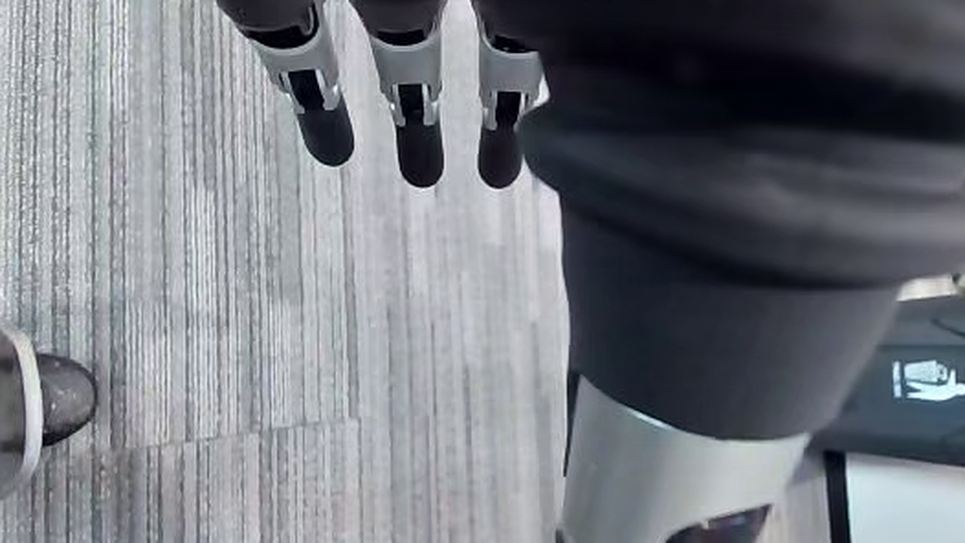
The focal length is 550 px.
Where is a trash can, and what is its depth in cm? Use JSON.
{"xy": [953, 389], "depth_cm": 108.8}
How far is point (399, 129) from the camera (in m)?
0.163
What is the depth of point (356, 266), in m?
0.544
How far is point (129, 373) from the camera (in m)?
0.416
